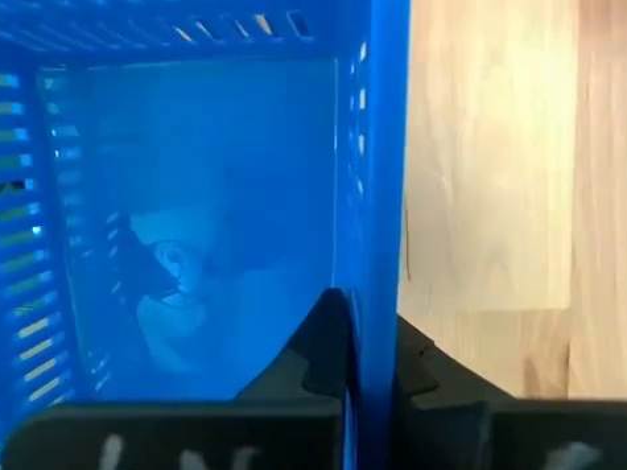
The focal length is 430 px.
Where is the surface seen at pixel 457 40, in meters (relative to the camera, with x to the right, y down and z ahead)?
(0.059, -0.079, 0.174)

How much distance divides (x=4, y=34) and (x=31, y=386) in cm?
14.5

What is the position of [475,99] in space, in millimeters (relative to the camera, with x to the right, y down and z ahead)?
(67, -56, 177)

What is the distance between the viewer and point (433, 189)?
0.184 m

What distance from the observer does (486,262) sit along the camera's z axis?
0.610ft

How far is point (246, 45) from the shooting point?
0.164 metres

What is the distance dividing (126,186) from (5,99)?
5.7 centimetres

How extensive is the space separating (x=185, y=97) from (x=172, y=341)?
0.372ft

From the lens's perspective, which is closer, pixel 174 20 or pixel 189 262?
pixel 174 20

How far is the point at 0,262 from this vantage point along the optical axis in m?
0.172

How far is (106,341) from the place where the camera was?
0.209 m

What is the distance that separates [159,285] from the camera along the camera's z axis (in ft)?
0.656

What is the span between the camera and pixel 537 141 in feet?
0.578

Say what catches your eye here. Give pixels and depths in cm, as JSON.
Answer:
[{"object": "blue basket", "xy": [149, 223], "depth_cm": 19.4}]

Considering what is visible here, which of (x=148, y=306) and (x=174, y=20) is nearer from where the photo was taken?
(x=174, y=20)

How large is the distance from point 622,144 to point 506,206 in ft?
0.164

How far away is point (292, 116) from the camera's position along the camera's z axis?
0.577ft
